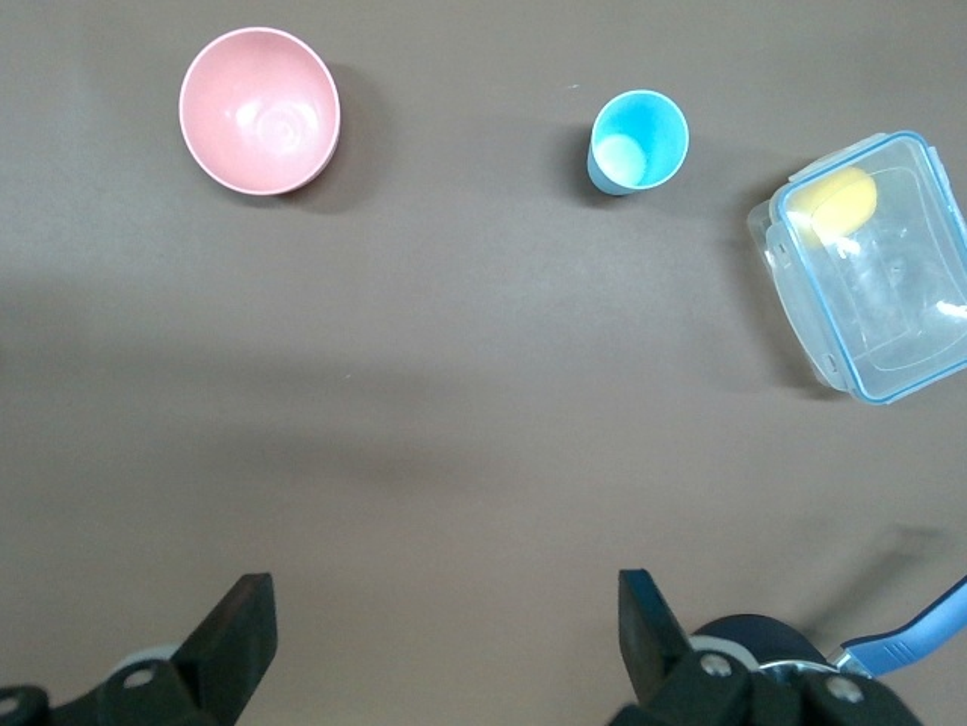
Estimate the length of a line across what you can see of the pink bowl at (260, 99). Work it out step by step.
Physical size ≈ 13.3 cm
Edges: (180, 111), (339, 111)
Size in pixels = 339 - 180 = 159 px
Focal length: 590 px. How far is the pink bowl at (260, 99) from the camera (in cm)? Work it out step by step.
Distance from the camera = focal length * physical size / size in pixels = 590 * 13.3 / 159 = 49.4 cm
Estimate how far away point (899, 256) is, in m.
0.492
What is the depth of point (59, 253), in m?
0.549
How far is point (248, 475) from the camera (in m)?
0.572
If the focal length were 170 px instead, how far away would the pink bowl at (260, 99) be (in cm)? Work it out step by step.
Distance from the camera = focal length * physical size / size in pixels = 170 * 13.3 / 159 = 14.2 cm
